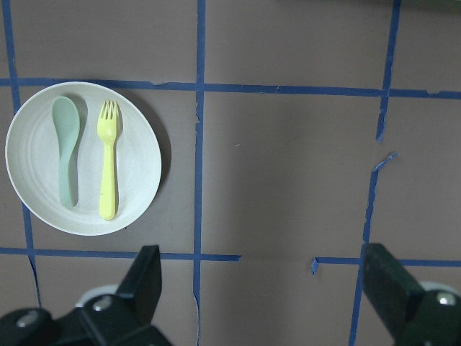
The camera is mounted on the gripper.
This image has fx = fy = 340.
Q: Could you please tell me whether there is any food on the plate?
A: No, there isn't.
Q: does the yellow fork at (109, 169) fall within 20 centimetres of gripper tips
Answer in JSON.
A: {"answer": false}
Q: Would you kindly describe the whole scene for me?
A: A round white plate holding two utensils sits on a grey-brown surface, towards the left of the view. Strips of blue tape divide the surface into a rough grid, with some pieces torn or missing. Dark gripper parts are visible in the bottom corners.
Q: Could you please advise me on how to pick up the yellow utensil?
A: Grasp it gently across the middle of its handle and lift it straight up.
